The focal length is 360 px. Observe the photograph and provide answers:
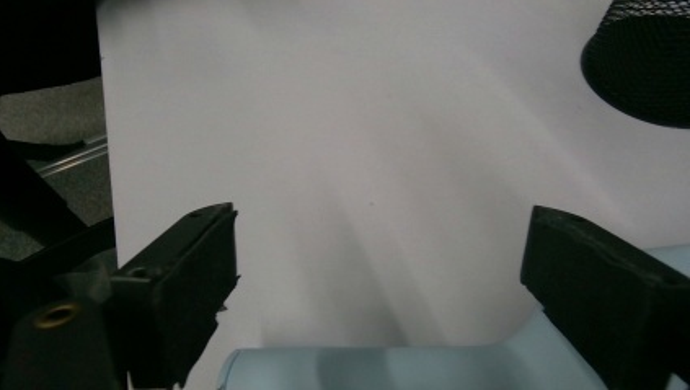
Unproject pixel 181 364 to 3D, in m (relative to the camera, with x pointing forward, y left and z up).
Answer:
(0.067, 0.031, -0.032)

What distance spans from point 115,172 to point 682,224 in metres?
0.29

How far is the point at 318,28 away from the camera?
0.25 metres

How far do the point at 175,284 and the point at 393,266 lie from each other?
11.2 centimetres

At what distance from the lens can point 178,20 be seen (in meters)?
0.28

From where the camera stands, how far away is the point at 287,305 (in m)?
0.16

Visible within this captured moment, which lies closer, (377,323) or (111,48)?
(377,323)

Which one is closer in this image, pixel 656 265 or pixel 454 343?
pixel 656 265

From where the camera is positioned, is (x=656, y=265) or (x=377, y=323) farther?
(x=377, y=323)

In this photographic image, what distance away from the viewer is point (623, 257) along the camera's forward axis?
2.63 inches

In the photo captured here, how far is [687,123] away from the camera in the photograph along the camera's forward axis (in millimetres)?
174

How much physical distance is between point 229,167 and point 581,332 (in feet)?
0.59

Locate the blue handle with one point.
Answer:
(390, 367)

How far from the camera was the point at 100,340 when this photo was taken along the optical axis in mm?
52

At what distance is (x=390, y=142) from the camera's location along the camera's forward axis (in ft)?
0.64

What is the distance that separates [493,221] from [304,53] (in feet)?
0.54

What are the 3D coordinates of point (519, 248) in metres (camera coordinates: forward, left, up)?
(0.158, -0.078, -0.024)

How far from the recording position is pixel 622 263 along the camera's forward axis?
0.07 meters
